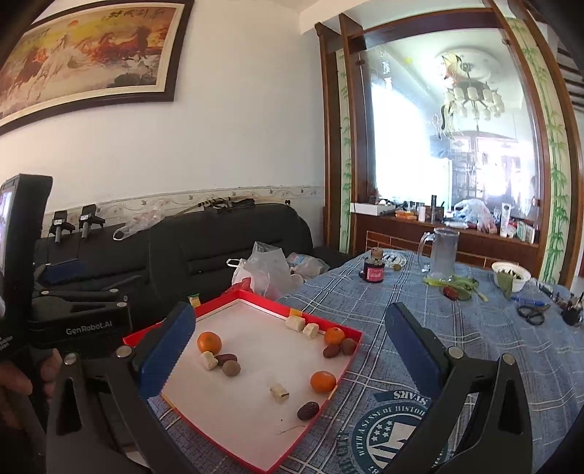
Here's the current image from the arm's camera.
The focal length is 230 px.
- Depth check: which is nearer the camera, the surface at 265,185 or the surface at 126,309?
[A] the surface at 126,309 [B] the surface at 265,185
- A
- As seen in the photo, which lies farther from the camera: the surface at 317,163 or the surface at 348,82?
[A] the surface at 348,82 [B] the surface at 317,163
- B
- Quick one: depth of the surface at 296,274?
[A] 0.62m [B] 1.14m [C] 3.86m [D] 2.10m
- B
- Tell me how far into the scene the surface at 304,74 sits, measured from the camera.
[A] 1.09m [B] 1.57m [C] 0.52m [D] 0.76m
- B
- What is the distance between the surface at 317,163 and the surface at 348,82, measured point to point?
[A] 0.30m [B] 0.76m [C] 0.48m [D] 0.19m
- B
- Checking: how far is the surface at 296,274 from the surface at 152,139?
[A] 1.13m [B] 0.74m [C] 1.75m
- A
